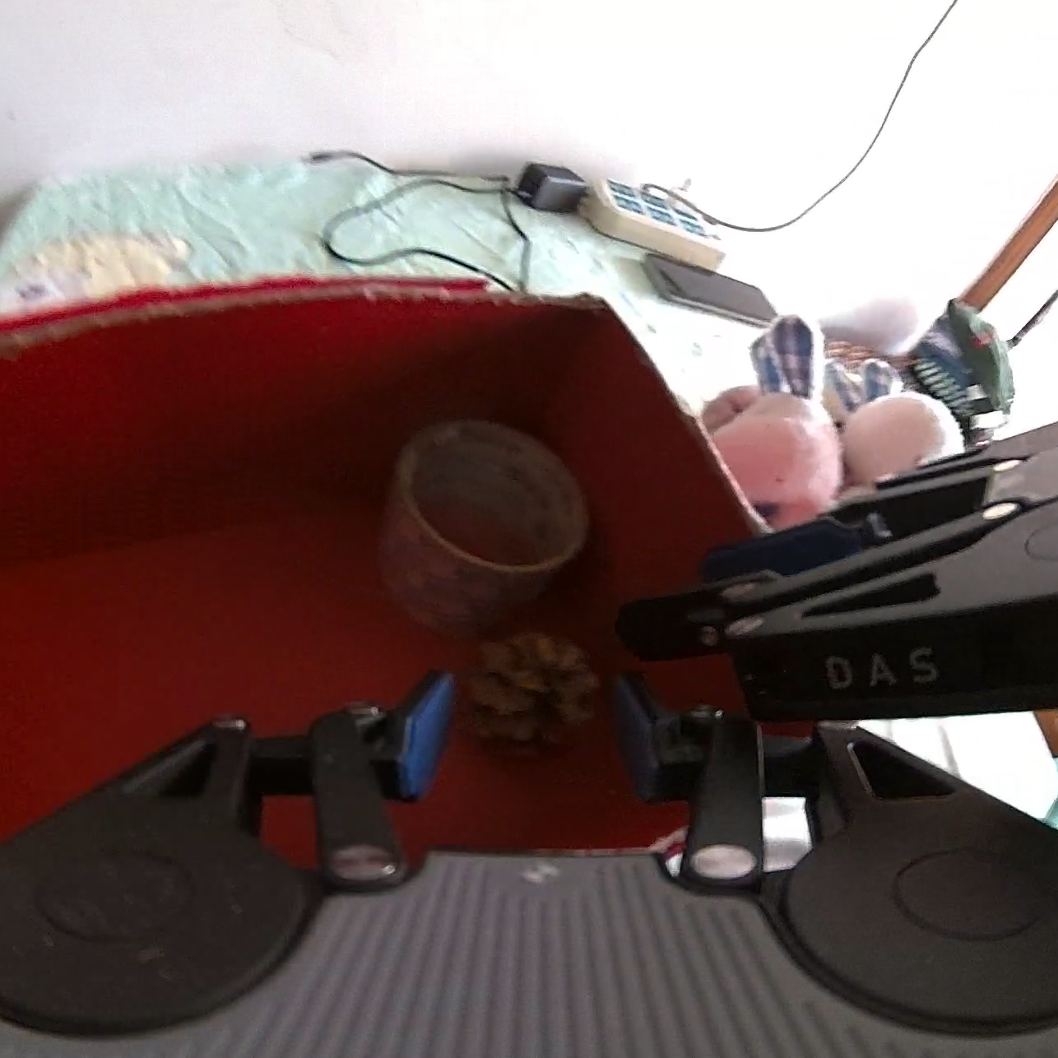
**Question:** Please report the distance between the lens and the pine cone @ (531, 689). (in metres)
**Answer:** approx. 0.235 m

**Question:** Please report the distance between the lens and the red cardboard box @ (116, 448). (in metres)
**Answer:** approx. 0.187 m

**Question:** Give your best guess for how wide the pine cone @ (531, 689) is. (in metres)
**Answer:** approx. 0.053 m

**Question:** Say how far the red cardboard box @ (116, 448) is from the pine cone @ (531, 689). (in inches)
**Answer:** approx. 7.4 in

